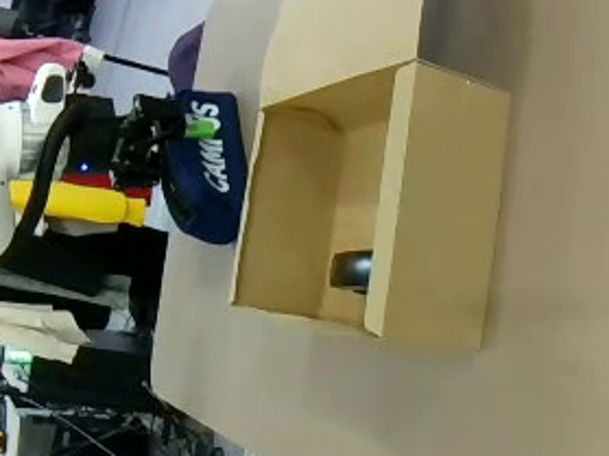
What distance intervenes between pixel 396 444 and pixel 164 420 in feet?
9.72

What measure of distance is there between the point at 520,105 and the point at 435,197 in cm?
9.4

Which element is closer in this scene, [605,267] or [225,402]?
[605,267]

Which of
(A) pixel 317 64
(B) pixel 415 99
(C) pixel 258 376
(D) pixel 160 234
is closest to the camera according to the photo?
(B) pixel 415 99

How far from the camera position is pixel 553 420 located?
45.0cm

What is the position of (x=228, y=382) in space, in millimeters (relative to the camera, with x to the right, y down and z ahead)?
(-86, 174, 873)

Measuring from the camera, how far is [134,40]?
16.514 feet

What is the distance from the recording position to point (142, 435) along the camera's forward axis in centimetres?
340.3

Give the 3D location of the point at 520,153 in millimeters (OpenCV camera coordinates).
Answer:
(146, -51, 520)

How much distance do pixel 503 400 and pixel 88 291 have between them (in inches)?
66.22

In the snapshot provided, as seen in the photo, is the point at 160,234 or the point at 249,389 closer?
the point at 249,389

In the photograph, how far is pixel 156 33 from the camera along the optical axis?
14.926 feet

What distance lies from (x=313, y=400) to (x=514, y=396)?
0.838ft

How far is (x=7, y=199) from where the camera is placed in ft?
2.61

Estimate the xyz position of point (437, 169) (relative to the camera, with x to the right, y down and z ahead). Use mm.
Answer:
(86, -38, 504)

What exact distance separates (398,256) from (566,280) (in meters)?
0.10

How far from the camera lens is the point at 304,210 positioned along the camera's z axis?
72.0cm

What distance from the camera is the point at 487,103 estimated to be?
52.4 centimetres

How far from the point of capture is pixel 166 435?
3341 mm

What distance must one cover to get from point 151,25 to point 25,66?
9.123 ft

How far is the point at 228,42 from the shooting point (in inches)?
41.52

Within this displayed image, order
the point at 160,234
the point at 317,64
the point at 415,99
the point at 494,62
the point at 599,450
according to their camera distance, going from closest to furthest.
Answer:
the point at 599,450
the point at 415,99
the point at 494,62
the point at 317,64
the point at 160,234

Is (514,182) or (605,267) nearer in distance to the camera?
(605,267)
